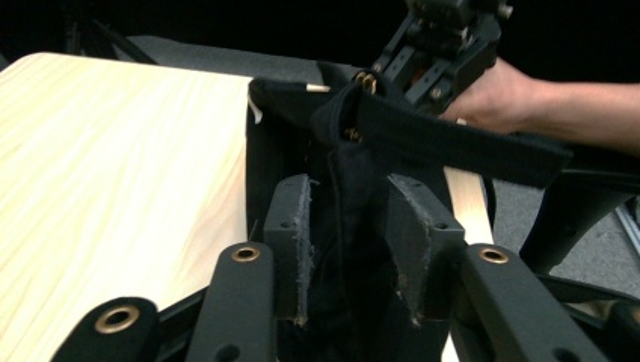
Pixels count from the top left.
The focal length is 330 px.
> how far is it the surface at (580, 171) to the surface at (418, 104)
240 mm
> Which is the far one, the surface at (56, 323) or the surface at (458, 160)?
The surface at (56, 323)
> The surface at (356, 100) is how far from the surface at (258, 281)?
115 mm
